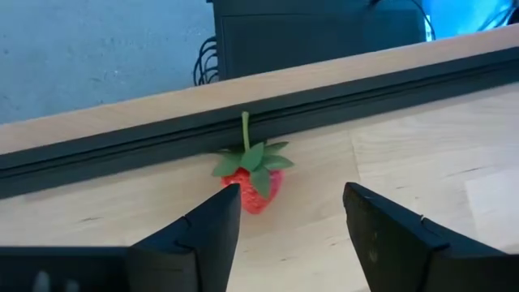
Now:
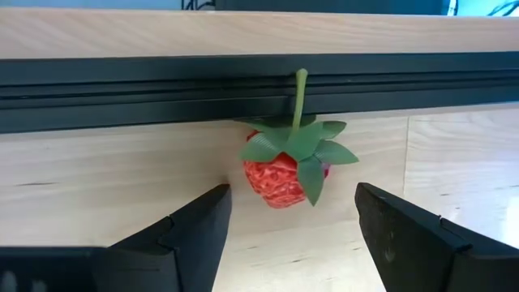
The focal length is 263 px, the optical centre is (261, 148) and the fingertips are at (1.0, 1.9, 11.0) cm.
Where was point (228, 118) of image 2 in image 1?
[204, 152]
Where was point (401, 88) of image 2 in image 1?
[327, 111]
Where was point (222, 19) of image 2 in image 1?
[195, 91]
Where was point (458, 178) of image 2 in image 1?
[408, 173]
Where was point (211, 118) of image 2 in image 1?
[192, 154]
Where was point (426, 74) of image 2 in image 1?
[343, 97]
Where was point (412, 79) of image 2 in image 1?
[334, 103]
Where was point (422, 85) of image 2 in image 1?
[343, 106]
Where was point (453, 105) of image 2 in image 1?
[374, 114]
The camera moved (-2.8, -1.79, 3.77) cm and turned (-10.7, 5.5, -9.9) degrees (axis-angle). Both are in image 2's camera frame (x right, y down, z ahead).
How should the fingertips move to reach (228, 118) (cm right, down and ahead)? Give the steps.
Match in image 1: (204, 152)
Lens distortion: small
Corrected for the turn = (204, 152) rotated by (10.7, -5.5, 9.9) degrees = (180, 89)
Parallax in x = 180 - 228 = -48 px
Pixels from centre = 180 - 261 = -81 px
Depth = (focal length * move right - pixels from centre * move ahead) / parallax = (263 * (-2.8) - (-81) * 3.77) / (-48) = (-736.4 - (-305.37)) / (-48) = -431.03 / (-48) = 9.0 cm
Right of the camera = (x - centre x) * depth / focal length = (228 - 261) * 9.0 / 263 = -1.1 cm
Down from the camera = (y - centre y) * depth / focal length = (118 - 148) * 9.0 / 263 = -1.0 cm
Offset = (right, down, depth) - fingertips = (-1.1, -1.0, 9.0) - (1.0, 1.9, 11.0) = (-2.1, -2.9, -2.0) cm
Is that point where the fingertips would close? no
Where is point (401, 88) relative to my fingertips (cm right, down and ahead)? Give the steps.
Match in image 1: (327, 111)
Lens distortion: small
Corrected for the turn = (327, 111) rotated by (10.7, -5.5, 9.9) degrees = (313, 71)
Parallax in x = 313 - 401 = -88 px
Pixels from centre = 313 - 261 = 52 px
Depth = (focal length * move right - pixels from centre * move ahead) / parallax = (263 * (-2.8) - 52 * 3.77) / (-88) = (-736.4 - 196.04) / (-88) = -932.44 / (-88) = 10.6 cm
Right of the camera = (x - centre x) * depth / focal length = (401 - 261) * 10.6 / 263 = 5.6 cm
Down from the camera = (y - centre y) * depth / focal length = (88 - 148) * 10.6 / 263 = -2.4 cm
Offset = (right, down, depth) - fingertips = (5.6, -2.4, 10.6) - (1.0, 1.9, 11.0) = (4.6, -4.3, -0.4) cm
Is that point where the fingertips would close? no
